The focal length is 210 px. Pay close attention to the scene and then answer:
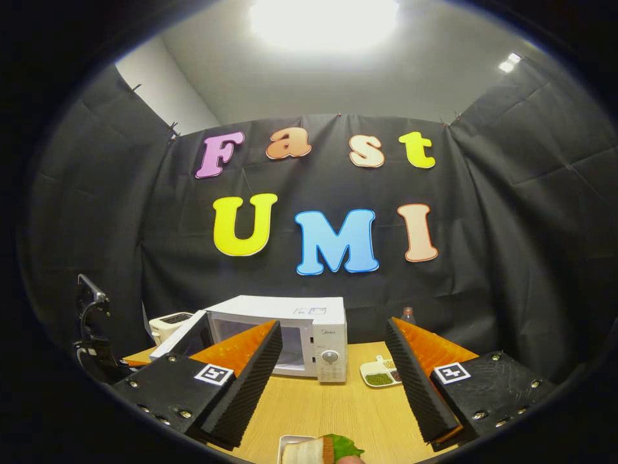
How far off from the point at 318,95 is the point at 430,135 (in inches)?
61.01

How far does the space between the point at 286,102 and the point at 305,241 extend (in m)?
2.08

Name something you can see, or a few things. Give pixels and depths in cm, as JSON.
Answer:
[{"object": "dish", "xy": [380, 372], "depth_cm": 45.0}, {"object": "microwave", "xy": [311, 335], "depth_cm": 46.6}]

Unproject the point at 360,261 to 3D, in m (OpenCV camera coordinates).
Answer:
(0.215, 0.142, 0.837)

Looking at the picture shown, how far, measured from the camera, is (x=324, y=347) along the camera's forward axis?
43.1cm

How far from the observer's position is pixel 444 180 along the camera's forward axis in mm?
857

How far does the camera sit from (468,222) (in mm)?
771

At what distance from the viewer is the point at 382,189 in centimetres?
89.3

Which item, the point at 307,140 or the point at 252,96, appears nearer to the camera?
the point at 307,140

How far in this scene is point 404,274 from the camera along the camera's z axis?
800mm

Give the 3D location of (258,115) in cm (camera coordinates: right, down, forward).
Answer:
(-67.8, -164.4, 217.4)

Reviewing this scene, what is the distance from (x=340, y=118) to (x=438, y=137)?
58.7 centimetres

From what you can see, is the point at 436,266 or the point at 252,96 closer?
the point at 436,266

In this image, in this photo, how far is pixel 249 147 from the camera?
1002mm

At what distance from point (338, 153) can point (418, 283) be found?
787mm

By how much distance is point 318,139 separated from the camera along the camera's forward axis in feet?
3.19

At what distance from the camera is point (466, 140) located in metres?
0.79

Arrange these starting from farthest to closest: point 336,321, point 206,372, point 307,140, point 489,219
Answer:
point 307,140 > point 489,219 > point 336,321 > point 206,372
